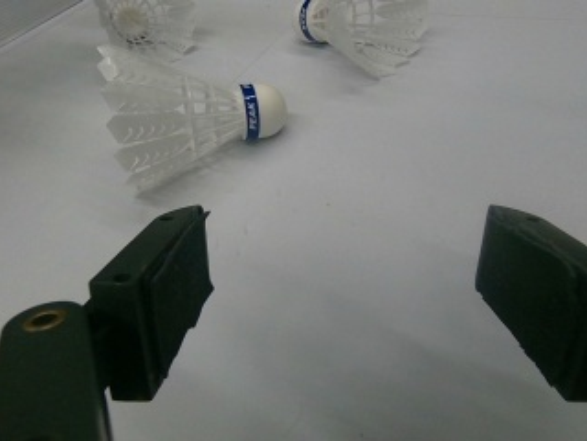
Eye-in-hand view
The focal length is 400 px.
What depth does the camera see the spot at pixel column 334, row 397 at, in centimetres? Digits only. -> 11.4
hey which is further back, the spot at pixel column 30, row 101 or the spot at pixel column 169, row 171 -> spot at pixel column 30, row 101
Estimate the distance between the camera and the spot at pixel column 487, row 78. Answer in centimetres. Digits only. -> 20.1
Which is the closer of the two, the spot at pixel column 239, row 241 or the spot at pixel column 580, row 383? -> spot at pixel column 580, row 383
